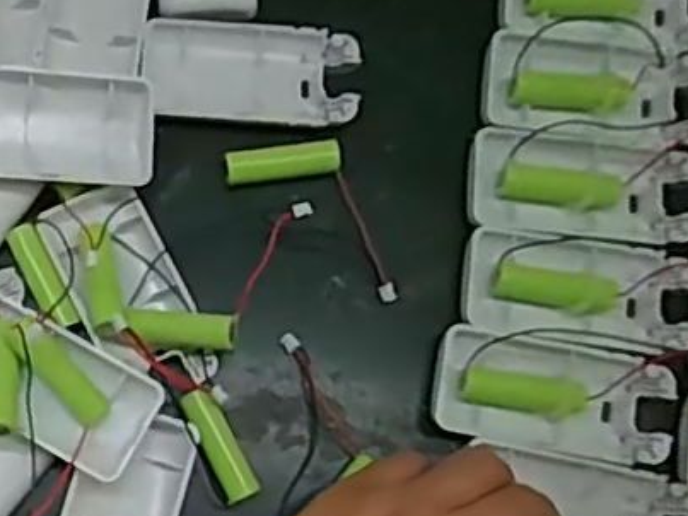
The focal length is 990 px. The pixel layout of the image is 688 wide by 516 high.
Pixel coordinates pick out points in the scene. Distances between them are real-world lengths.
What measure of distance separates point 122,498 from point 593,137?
0.840 ft

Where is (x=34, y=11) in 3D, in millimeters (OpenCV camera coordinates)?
(-135, -109, 432)

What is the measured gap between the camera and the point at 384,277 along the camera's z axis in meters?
0.45

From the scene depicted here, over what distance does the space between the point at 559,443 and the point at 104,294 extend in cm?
19.9

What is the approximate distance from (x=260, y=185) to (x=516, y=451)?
0.16 m

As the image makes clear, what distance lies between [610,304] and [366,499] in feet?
0.46

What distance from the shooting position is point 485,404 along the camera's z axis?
1.440ft

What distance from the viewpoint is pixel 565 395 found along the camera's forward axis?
0.45 metres

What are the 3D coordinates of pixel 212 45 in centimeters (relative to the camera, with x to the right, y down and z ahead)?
(-6.0, -9.4, 45.3)

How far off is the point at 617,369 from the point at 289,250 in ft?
0.48

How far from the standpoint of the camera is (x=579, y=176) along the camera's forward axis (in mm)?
466

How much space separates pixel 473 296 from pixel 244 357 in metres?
0.10

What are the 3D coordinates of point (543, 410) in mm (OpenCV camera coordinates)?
(80, 66, 447)

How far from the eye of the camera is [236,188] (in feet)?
1.47

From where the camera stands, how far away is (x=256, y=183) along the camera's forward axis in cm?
44.8

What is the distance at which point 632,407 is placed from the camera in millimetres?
450

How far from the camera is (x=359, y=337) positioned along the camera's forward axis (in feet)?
1.45

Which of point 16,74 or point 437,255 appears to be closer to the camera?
point 16,74

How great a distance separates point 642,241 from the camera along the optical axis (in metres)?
0.47
